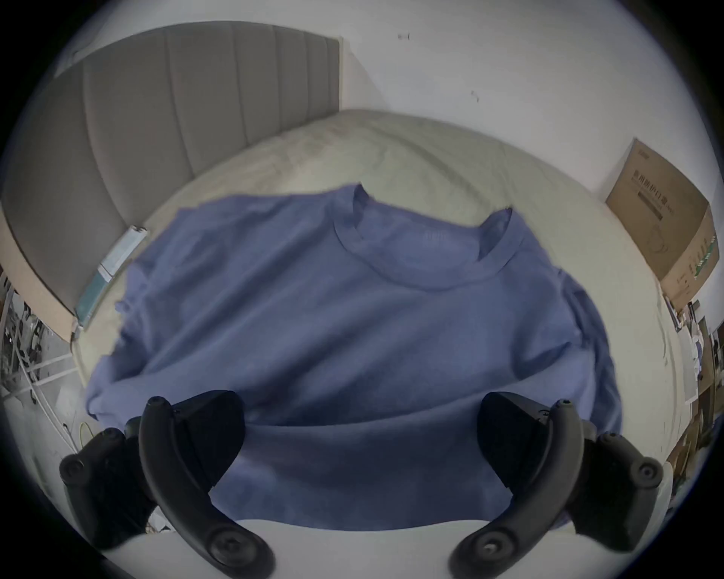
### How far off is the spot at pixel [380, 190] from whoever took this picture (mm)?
233

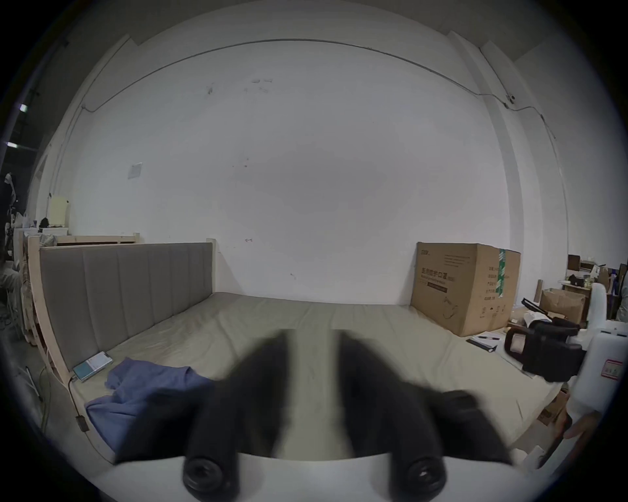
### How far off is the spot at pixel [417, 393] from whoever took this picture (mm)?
381

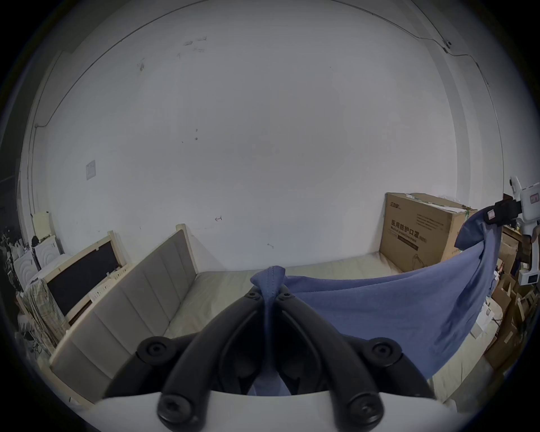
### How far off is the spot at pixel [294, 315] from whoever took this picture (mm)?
71

